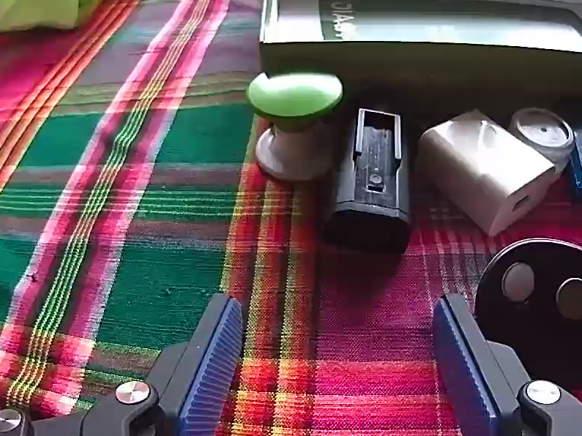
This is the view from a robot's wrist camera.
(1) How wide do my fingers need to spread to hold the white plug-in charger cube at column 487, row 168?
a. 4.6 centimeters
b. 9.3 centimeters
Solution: a
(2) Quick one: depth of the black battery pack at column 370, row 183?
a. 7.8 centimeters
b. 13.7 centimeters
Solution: b
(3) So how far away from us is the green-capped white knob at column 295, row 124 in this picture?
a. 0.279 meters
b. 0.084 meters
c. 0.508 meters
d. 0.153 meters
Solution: d
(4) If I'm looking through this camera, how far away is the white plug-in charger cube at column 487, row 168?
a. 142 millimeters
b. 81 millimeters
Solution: a
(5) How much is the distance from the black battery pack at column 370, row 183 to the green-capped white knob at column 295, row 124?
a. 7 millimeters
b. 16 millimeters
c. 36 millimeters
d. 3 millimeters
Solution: c
